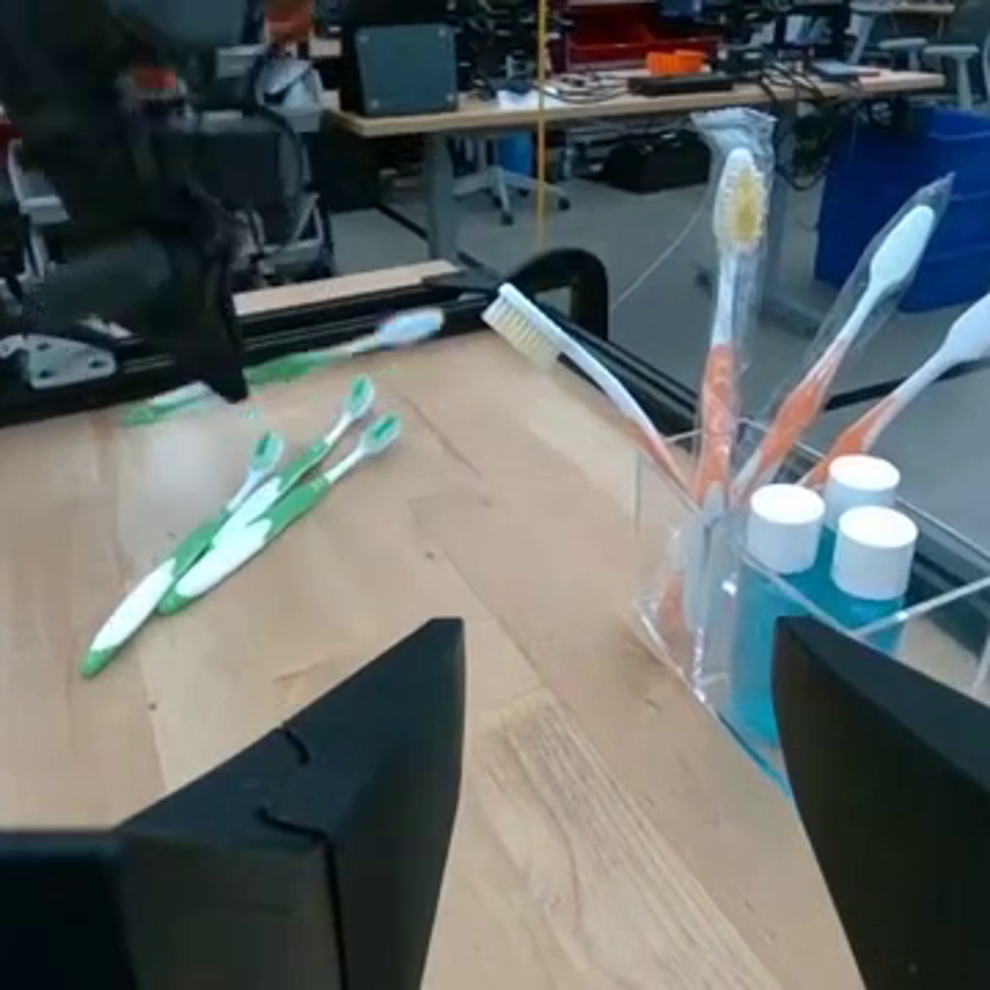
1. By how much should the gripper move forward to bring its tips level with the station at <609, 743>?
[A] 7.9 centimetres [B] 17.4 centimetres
B
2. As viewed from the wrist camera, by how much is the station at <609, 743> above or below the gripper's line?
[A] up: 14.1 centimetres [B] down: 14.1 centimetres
B
